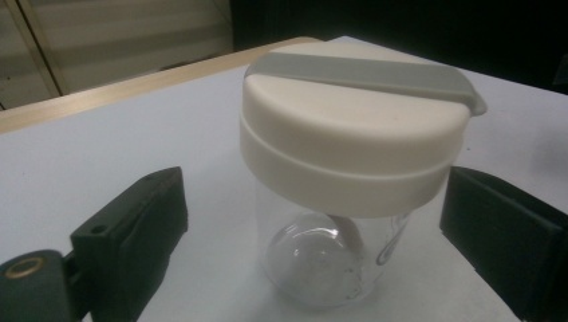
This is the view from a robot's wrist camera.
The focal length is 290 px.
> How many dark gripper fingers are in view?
Two fingers.
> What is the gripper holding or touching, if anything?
It doesn't appear to be holding anything; its fingers are open on either side of a container.
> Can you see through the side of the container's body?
Yes, it's clear.
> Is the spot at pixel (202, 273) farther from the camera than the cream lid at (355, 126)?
Yes
